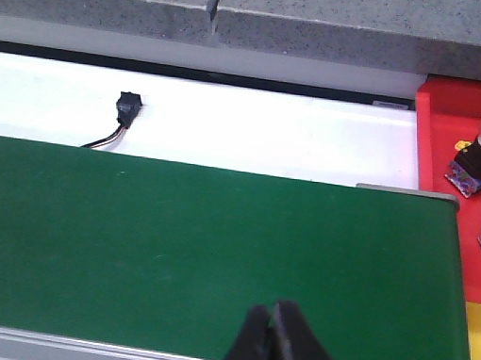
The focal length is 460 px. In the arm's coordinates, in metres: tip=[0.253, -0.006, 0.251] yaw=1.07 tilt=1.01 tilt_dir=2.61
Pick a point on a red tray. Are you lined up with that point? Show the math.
Red tray: at (451, 106)
Spot straight below the gripper: below the picture
Offset right in the picture ≈ 0.197 m
Offset up in the picture ≈ 0.343 m
Picture right, in the arm's axes = (cos(yaw), sin(yaw)) = (cos(1.07), sin(1.07)) = (0.480, 0.877)
Picture up, in the arm's axes = (-sin(yaw), cos(yaw)) = (-0.877, 0.480)
Move = offset right * picture right + offset up * picture up = 0.197 * (0.480, 0.877) + 0.343 * (-0.877, 0.480) = (-0.206, 0.337) m
New position = tip + move = (0.253, -0.006) + (-0.206, 0.337) = (0.047, 0.331) m
Length of the move = sqrt((-0.206)^2 + 0.337^2) = 0.395 m
Lined up (within 0.02 m)? 0.395 >= 0.02, so no
